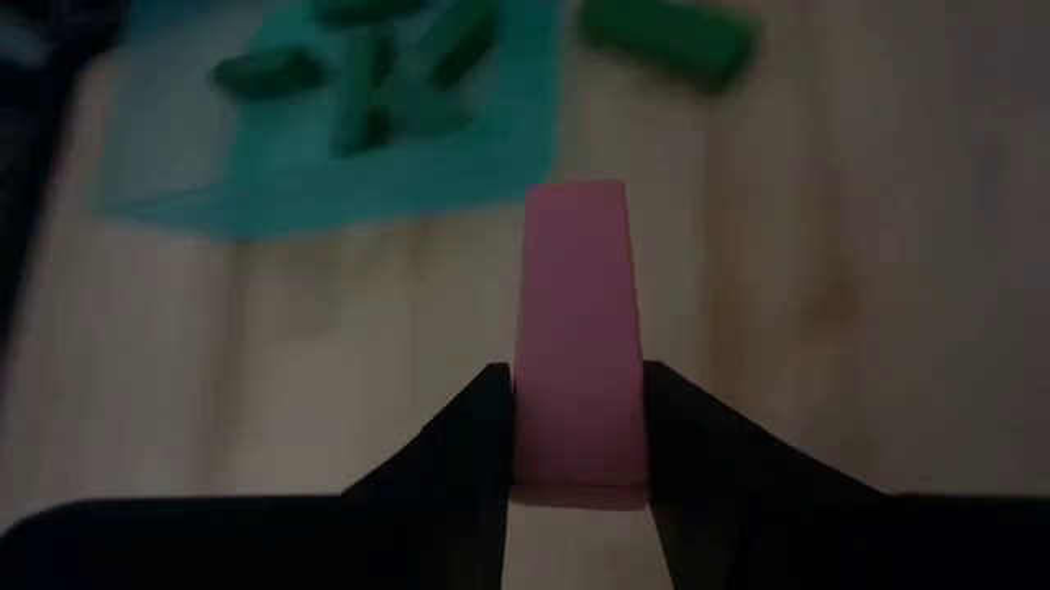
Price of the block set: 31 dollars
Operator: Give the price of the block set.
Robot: The block set costs 31 dollars.
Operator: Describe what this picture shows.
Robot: In a dim scene, a dark two-fingered gripper holds a pink rectangular block above a light wooden surface, with a blurry teal container holding green pieces and another green piece lying beside it.
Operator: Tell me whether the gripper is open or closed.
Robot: The gripper is closed around a pink block.
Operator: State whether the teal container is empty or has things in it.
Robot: The teal container has several green pieces in it.
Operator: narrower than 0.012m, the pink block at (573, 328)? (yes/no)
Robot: no
